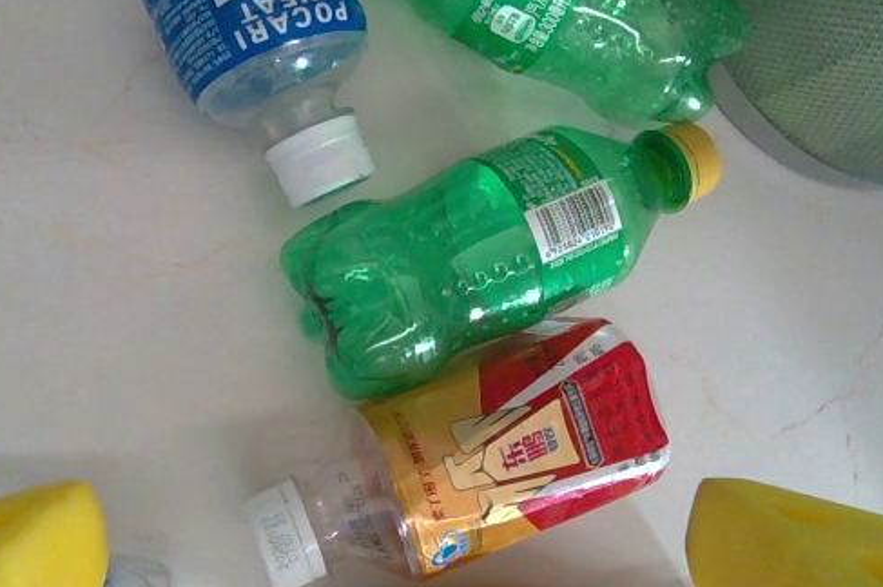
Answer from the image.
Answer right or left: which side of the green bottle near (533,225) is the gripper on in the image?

left

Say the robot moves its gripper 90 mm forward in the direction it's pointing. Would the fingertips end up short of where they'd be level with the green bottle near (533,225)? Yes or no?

yes

